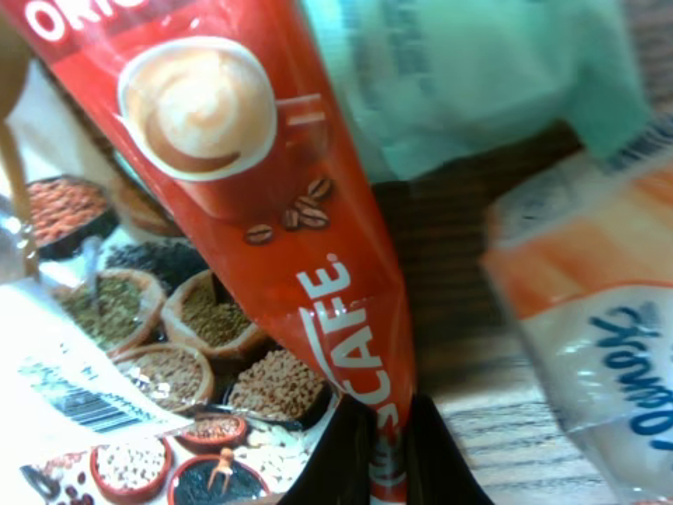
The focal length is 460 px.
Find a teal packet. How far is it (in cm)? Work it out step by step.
Pixel: (459, 75)
Edge pixels: (337, 91), (642, 91)
Size in the image = 642 - 337 = 305 px
Actual size ≈ 4.2 cm
Depth = focal length · actual size / size in the image = 460 · 4.2 / 305 = 6.3 cm
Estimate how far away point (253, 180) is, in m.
0.064
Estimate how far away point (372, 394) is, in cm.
7.8
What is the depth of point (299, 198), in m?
0.067
